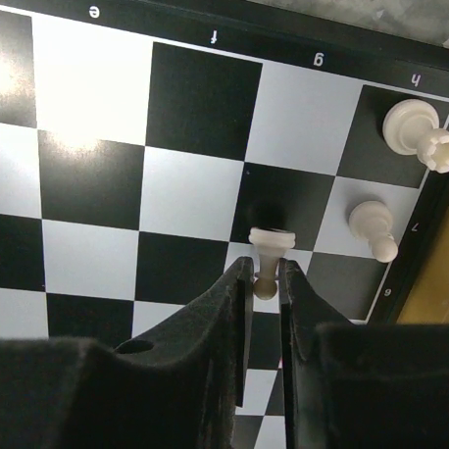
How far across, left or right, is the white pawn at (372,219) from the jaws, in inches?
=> right by 1.4
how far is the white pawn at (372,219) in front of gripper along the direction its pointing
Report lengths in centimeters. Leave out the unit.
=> 1.2
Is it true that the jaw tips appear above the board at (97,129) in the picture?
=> no
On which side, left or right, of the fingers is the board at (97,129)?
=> left
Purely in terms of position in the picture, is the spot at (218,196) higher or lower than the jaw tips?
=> higher
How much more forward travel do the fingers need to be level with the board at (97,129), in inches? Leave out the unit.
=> 0.8
